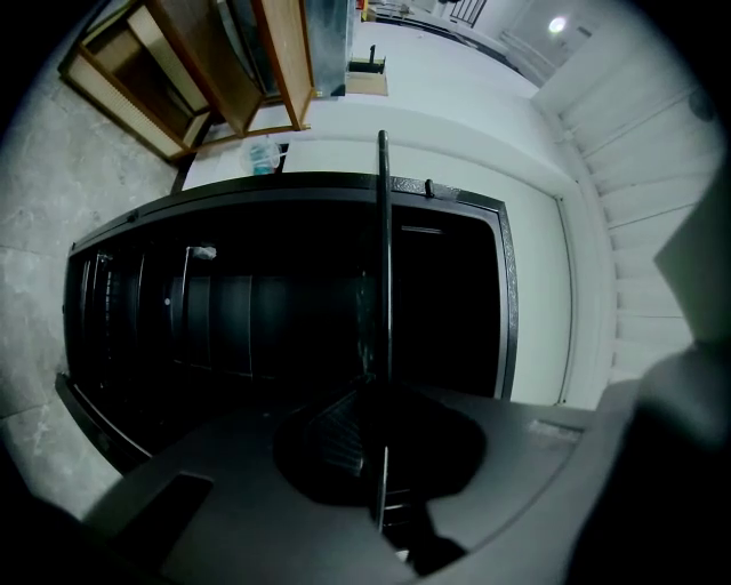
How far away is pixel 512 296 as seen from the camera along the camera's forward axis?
0.160 metres

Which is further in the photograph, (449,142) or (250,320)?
(449,142)

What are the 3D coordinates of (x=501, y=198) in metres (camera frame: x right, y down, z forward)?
(0.811, -0.563, 0.809)

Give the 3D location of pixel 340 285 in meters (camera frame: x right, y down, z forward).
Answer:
(-0.067, -0.015, 0.426)

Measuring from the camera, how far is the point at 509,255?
0.538 ft

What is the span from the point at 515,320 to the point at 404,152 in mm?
967

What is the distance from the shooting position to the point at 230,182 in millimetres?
134

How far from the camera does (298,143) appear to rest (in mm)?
689

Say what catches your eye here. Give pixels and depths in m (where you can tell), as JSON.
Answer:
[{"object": "fridge", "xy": [286, 309], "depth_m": 0.410}, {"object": "thin shelf", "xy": [384, 263]}]

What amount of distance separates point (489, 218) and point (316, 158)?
0.861 metres

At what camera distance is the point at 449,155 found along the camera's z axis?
783mm

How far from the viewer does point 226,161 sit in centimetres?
47.5

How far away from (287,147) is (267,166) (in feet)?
0.849

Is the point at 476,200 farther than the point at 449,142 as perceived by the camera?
No

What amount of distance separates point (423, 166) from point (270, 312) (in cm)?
95.3

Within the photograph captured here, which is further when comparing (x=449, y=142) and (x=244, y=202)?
(x=449, y=142)

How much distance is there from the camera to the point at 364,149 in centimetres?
72.6

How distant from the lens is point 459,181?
77.7cm
